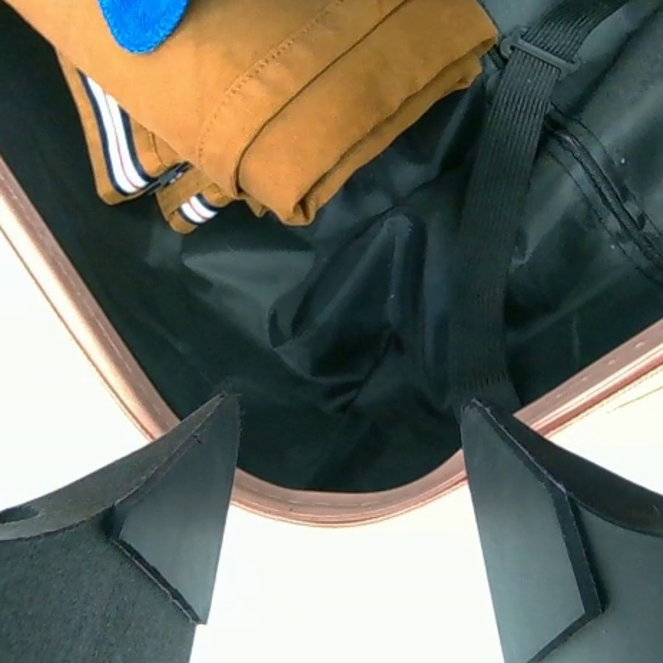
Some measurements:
What's the remaining forward stroke to the brown garment @ (287,82) (mm)? No need to be exact. about 86 millimeters
What's the distance between the gripper's fingertips and the black strap (mm)? No need to be exact. about 176 millimeters
which way to nudge the arm for the brown garment @ (287,82), left or right left
